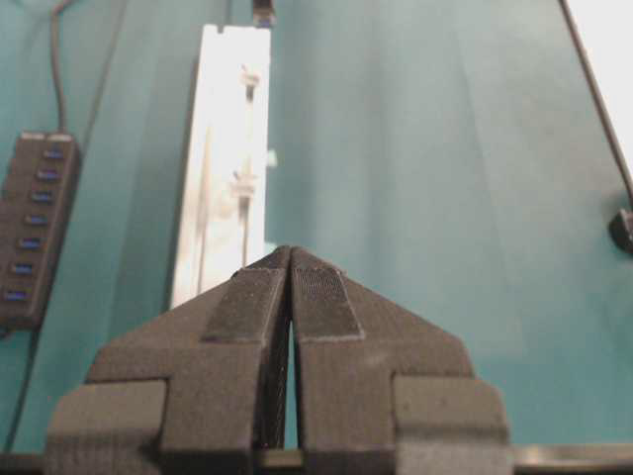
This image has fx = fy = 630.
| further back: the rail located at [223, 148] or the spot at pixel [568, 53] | spot at pixel [568, 53] |
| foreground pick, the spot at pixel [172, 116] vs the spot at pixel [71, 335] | spot at pixel [71, 335] |
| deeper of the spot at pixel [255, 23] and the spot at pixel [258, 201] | spot at pixel [255, 23] |
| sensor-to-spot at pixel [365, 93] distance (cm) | 59.1 |
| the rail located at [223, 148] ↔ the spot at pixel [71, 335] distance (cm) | 18.7 |
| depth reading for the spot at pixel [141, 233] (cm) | 47.9 |
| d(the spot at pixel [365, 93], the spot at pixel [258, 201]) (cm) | 17.8 |
